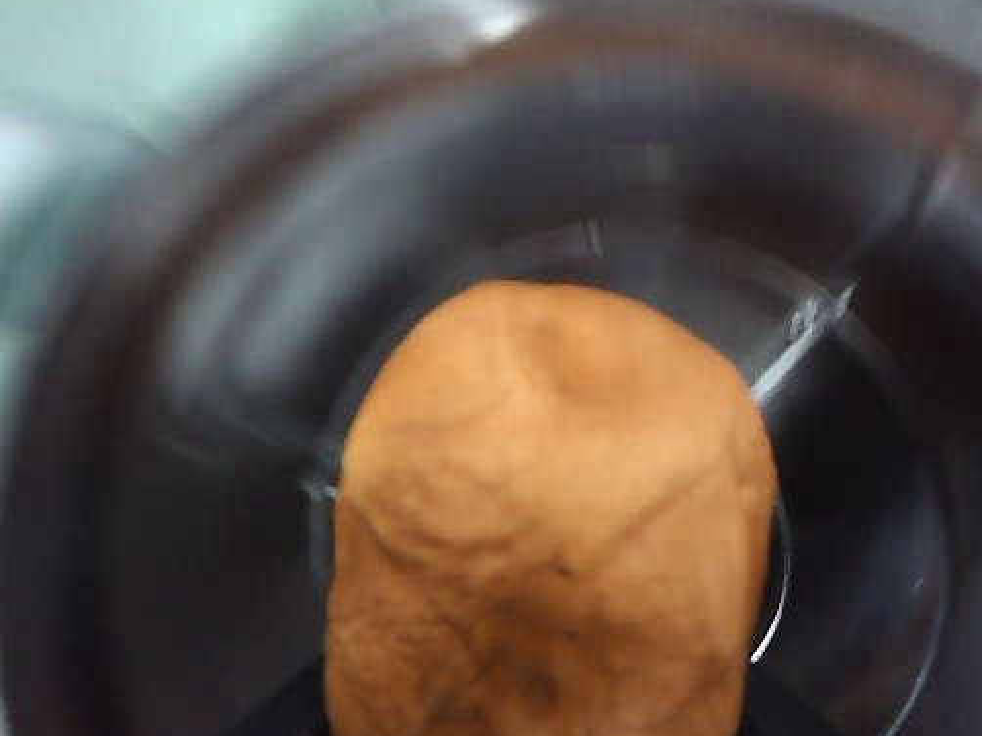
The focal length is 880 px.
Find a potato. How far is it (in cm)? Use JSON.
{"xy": [554, 504], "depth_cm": 9.6}
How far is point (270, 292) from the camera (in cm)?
16.9
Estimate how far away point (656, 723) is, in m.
0.090
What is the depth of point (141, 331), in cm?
15.5
